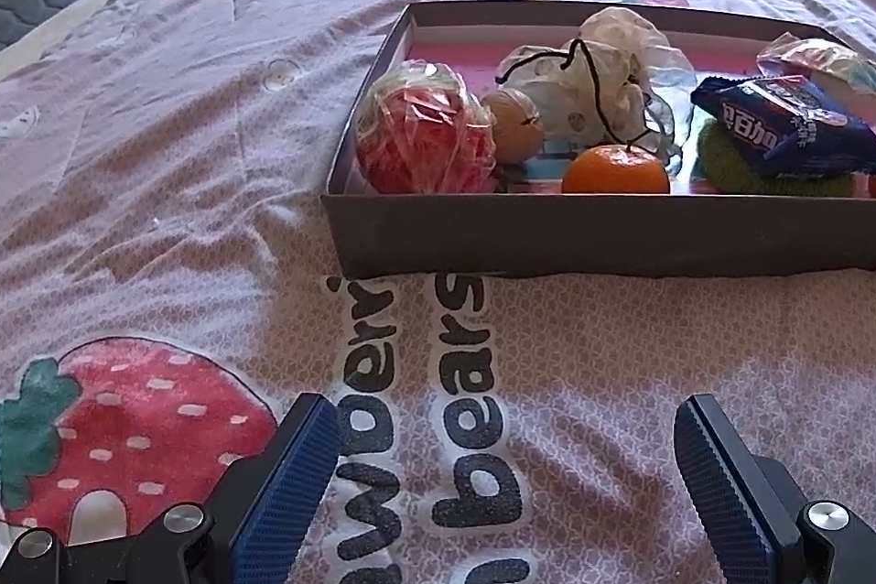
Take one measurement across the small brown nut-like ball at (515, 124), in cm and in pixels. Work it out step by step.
Physical size ≈ 3.2 cm
Edge pixels: (505, 87), (525, 161)
Size in the image = √((525 - 505)² + (161 - 87)²) = 77 px
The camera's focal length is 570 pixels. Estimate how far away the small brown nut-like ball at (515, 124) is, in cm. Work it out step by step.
Distance from the camera = focal length · physical size / size in the image = 570 · 3.2 / 77 = 23.7 cm
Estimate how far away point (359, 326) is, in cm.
17.8
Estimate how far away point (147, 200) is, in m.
0.231
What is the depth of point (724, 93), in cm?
21.8
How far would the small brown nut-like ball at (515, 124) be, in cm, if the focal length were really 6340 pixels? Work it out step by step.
Distance from the camera = focal length · physical size / size in the image = 6340 · 3.2 / 77 = 263.5 cm
